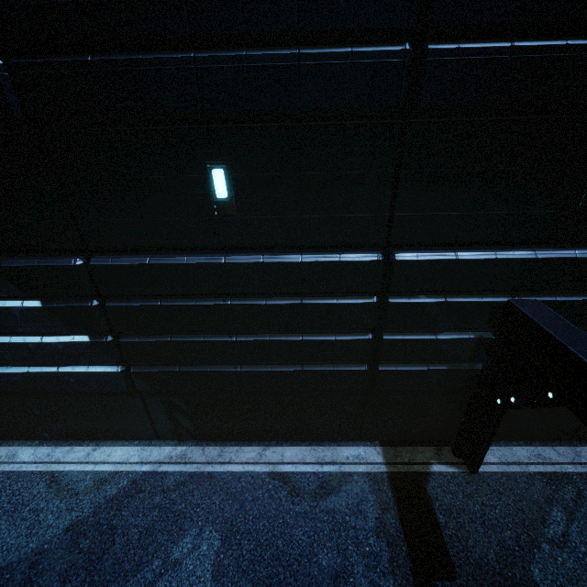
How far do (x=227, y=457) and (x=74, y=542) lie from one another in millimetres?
3666

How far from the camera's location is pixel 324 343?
666cm

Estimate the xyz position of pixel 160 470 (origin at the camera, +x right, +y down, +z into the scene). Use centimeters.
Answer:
(-363, 486, 804)

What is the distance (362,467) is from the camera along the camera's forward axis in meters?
8.00

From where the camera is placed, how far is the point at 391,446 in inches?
335

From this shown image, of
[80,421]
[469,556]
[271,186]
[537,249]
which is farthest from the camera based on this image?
[80,421]

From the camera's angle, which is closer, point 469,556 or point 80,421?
point 469,556

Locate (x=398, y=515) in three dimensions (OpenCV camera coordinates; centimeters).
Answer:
(250, 528, 699)

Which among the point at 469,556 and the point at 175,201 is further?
the point at 469,556

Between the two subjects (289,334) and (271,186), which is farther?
(289,334)

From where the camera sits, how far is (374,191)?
5262 millimetres

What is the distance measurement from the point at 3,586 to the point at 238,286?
785 centimetres

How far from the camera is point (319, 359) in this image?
6.89 meters

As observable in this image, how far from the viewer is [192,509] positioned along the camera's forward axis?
7.20m

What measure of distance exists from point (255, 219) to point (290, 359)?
10.9 feet

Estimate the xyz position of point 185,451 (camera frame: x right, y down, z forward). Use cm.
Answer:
(-312, 459, 851)

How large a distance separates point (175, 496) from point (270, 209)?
7470mm

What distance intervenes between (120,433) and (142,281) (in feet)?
18.1

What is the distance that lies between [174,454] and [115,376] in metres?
3.01

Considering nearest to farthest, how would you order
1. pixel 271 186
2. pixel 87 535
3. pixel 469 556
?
pixel 271 186, pixel 469 556, pixel 87 535

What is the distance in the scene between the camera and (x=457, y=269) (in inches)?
226

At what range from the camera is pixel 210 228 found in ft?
18.5

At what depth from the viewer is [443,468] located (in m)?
7.93
